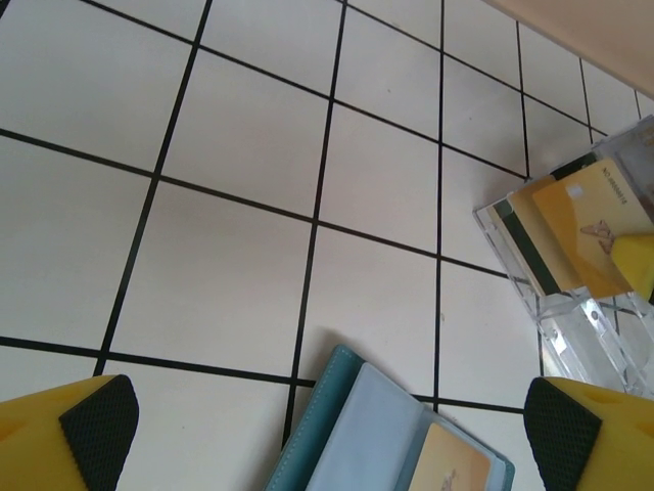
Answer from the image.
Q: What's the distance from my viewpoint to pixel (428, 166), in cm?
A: 32.0 cm
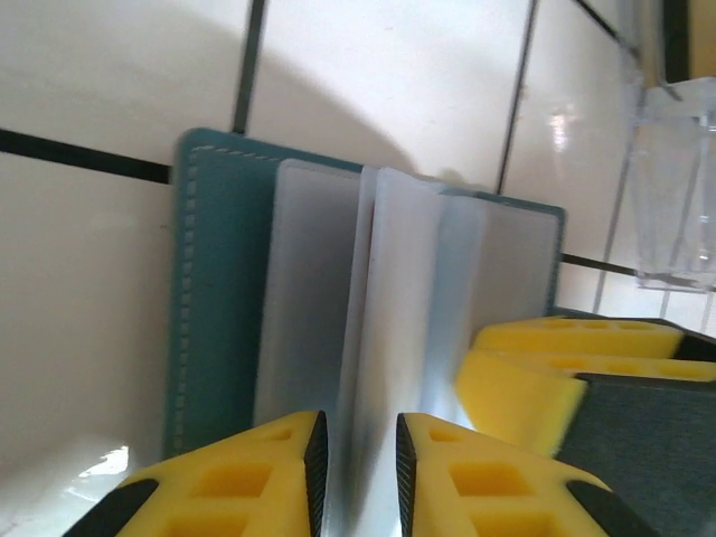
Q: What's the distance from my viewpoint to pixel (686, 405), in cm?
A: 9.0 cm
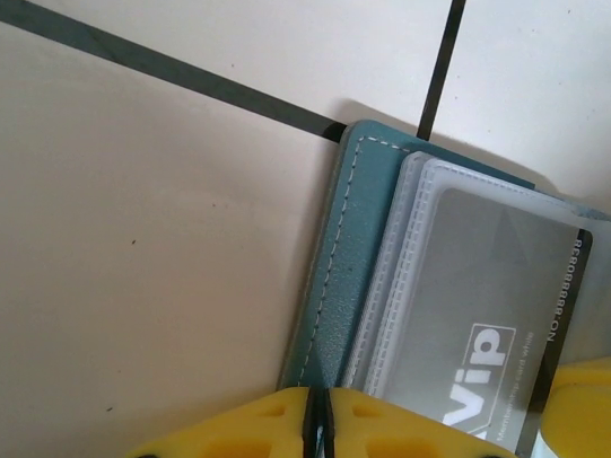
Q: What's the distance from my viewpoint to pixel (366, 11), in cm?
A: 8.7 cm
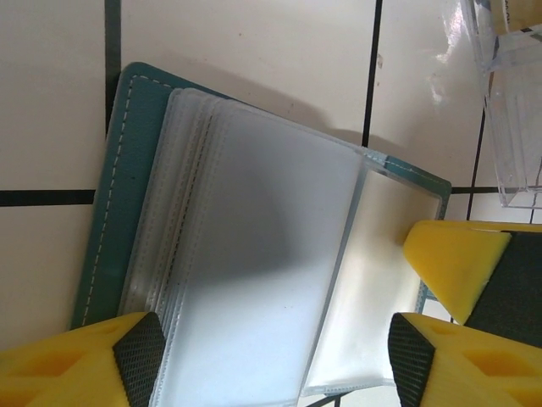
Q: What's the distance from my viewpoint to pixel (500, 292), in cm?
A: 10.8 cm
